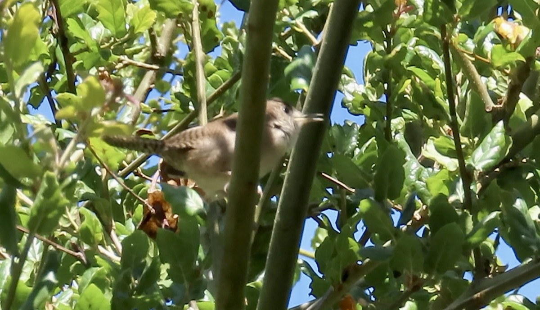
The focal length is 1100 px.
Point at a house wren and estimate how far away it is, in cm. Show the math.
Location: (219, 145)
Opposite edges: (109, 143), (321, 119)
Span in pixels = √((321 - 109)² + (143 - 119)²) = 213 px
True span ≈ 11.8 cm
Depth = focal length × true span / span in pixels = 1100 × 11.8 / 213 = 60.9 cm
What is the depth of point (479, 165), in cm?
47.1
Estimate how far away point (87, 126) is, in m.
0.340
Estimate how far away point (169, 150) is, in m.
0.587
